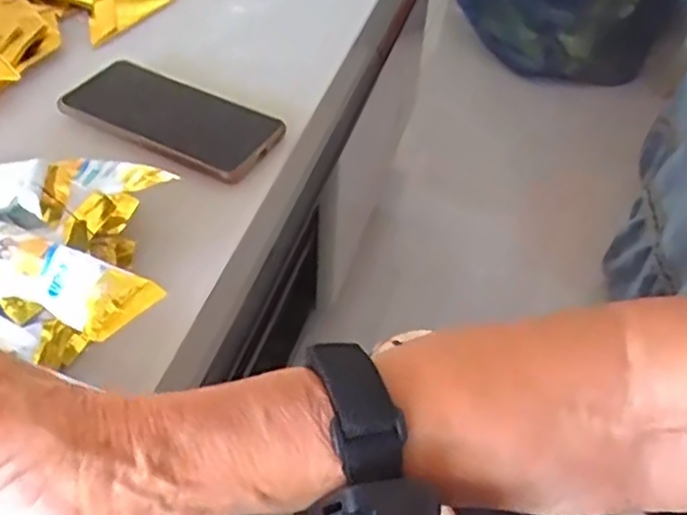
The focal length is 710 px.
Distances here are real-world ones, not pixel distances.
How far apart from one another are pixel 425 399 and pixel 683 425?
0.11 metres

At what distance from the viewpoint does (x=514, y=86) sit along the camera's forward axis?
1728mm

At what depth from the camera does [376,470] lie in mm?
254

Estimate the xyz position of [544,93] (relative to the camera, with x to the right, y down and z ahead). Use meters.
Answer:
(0.484, -0.394, 1.700)

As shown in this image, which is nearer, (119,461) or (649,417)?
(119,461)

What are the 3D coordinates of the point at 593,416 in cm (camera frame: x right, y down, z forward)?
(10.2, 6.5, 28.9)

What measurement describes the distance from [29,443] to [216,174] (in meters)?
0.31

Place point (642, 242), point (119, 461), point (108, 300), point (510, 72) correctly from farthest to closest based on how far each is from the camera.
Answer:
point (510, 72) → point (642, 242) → point (108, 300) → point (119, 461)

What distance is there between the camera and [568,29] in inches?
65.79

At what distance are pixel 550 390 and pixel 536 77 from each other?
149.4 cm

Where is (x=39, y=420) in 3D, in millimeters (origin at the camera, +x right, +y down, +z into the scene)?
(-94, 50, 218)

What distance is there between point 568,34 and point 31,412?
1.71 m

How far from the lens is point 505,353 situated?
295 millimetres

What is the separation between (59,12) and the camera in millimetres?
657

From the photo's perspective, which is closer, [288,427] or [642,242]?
[288,427]

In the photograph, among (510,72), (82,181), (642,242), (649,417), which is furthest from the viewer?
(510,72)

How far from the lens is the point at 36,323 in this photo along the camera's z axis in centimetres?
38.2

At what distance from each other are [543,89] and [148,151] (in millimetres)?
1361

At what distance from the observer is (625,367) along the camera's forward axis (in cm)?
29.5

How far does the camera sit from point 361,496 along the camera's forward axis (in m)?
0.24

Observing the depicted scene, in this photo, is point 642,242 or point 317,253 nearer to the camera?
point 317,253

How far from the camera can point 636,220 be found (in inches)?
40.28

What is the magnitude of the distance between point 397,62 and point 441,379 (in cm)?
113.7
